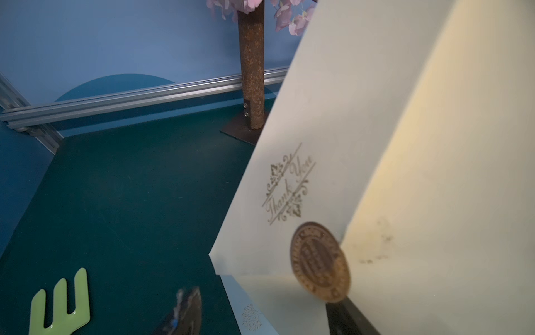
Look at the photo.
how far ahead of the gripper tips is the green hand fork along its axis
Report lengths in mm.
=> ~85 mm
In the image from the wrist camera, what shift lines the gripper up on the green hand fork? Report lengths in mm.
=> 273 mm to the left, 188 mm down
